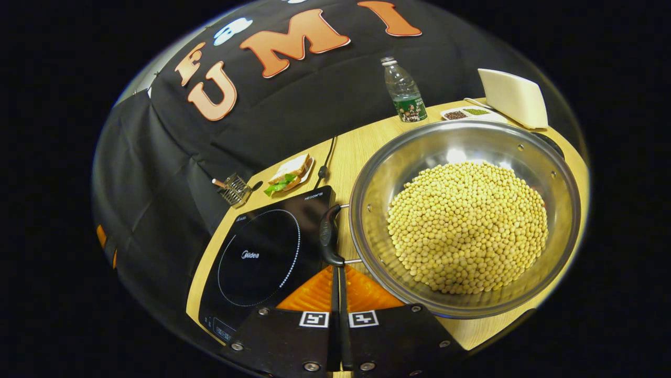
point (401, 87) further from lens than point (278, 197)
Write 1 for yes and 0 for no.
0

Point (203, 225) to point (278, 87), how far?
About 88.6 cm.

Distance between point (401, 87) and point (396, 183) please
About 21.5 cm.

